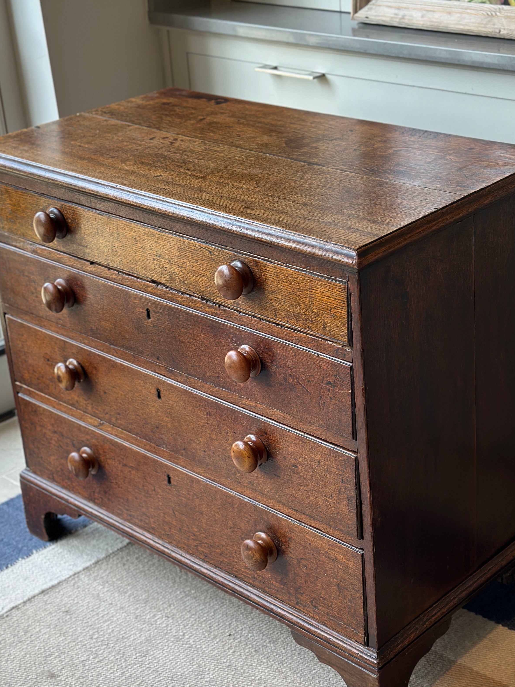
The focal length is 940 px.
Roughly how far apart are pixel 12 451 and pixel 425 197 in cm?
149

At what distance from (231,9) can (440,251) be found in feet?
4.26

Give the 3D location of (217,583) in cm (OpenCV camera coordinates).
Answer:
(-7, 43, 171)

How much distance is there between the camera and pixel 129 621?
1.85 meters

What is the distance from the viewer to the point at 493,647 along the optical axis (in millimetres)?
1717

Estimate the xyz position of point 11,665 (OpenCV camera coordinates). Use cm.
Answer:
(-46, 60, 176)

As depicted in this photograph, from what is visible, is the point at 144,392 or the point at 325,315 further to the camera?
the point at 144,392

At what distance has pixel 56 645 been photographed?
5.93ft

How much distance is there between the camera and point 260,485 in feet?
5.05

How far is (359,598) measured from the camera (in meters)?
1.47

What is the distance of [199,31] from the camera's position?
2358 mm

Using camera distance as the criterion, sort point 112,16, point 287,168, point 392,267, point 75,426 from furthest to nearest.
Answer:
point 112,16, point 75,426, point 287,168, point 392,267

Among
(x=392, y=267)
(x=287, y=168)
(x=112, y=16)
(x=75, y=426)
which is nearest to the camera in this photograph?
(x=392, y=267)

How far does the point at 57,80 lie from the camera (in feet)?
7.57

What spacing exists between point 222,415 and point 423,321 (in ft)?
1.24

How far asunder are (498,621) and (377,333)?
0.77 m

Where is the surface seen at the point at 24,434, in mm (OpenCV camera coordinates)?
(-501, 194, 2022)

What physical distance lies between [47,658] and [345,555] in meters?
0.67

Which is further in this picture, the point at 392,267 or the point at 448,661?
the point at 448,661

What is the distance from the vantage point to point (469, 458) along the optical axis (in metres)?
1.54

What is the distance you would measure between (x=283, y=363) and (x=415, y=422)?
0.22 metres

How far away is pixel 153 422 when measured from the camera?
1692 mm

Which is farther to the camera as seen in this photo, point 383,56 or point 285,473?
point 383,56
